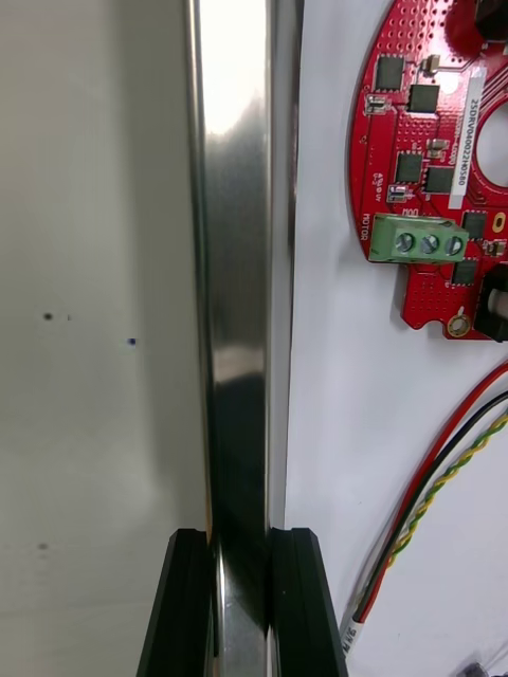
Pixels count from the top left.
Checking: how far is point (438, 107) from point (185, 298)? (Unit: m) 0.09 m
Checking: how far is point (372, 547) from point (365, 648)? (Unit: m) 0.06 m
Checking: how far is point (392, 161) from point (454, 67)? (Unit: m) 0.03 m
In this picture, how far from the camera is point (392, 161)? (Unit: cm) 12 cm
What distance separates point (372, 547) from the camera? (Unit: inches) 7 in
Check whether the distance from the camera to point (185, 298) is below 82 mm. no
